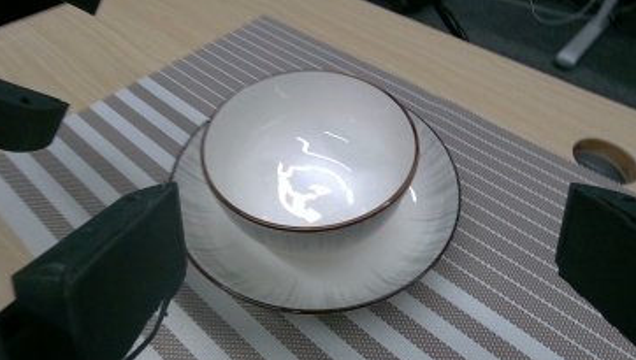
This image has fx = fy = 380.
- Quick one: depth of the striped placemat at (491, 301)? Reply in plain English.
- Estimated at 223 millimeters.
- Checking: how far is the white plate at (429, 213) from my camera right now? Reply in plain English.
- It's roughly 244 millimeters from the lens.
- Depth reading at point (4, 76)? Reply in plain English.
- 356 millimeters or so.
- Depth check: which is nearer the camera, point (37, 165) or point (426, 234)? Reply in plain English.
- Pretty sure it's point (426, 234).
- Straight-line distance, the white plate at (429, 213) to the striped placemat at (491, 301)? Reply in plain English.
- ~63 millimeters
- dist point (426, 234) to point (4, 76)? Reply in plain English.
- They're about 394 millimeters apart.
